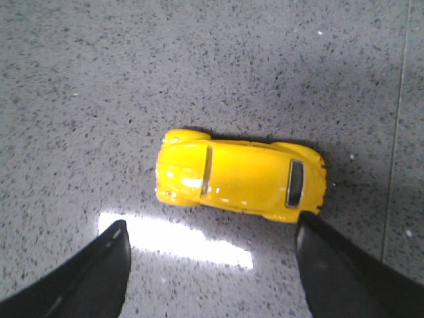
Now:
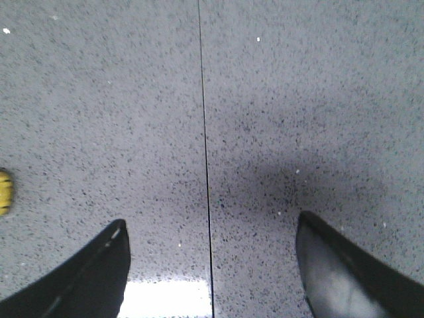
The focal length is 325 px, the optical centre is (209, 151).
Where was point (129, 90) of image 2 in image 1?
[284, 26]
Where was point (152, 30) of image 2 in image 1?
out of view
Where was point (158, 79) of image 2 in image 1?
[333, 14]
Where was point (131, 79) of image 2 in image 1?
[289, 9]
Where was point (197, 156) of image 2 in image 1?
[378, 146]
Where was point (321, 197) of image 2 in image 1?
out of view
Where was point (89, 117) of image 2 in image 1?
[219, 61]
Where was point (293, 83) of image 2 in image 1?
out of view
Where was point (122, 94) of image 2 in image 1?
[273, 31]
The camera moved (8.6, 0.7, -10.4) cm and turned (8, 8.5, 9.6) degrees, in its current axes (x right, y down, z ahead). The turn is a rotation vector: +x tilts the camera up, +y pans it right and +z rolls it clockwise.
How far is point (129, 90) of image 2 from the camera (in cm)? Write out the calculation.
Same point in image 1: (284, 26)
Lens distortion: small
Corrected for the turn = (284, 26) rotated by (-8, -8.5, -9.6) degrees = (216, 71)
Shift in x = 216 - 129 = 87 px
Pixels from centre = 216 - 209 = 7 px
Depth = (focal length * move right - pixels from centre * move ahead) / shift = (325 * 8.6 - 7 * (-10.4)) / 87 = (2795 - (-72.8)) / 87 = 2867.8 / 87 = 33.0 cm
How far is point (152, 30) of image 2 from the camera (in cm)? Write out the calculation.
Same point in image 1: out of view, so can't triangulate
Depth by eye: about 34.8 cm
